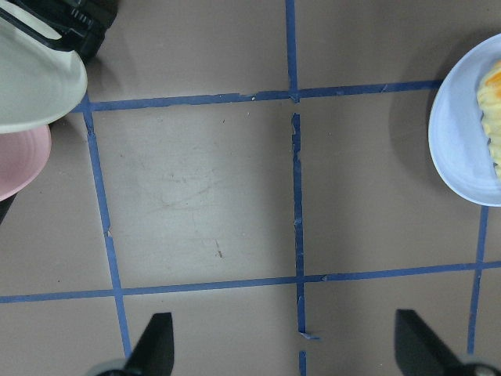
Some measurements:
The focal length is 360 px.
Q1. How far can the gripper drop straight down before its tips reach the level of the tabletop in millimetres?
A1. ~291 mm.

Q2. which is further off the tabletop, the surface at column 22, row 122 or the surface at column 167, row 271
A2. The surface at column 22, row 122.

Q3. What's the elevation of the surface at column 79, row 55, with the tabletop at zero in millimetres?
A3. ~30 mm.

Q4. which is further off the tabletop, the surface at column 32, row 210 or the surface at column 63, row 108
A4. The surface at column 63, row 108.

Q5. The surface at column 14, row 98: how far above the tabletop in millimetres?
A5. ~113 mm.

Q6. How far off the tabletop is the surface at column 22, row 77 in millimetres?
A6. ~77 mm.

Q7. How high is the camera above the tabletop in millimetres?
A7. ~429 mm.

